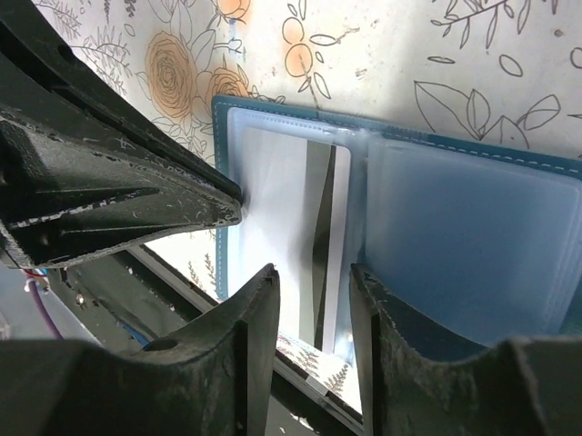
What distance is the blue stitched card holder located at (504, 235) from the camera at in cm? Answer in a sentence. The camera is 10.8 cm from the blue stitched card holder located at (504, 235).
Measure the sideways offset of the blue stitched card holder located at (504, 235) from the jaws. (in cm) Tell me briefly. Maybe 5.2 cm to the right.
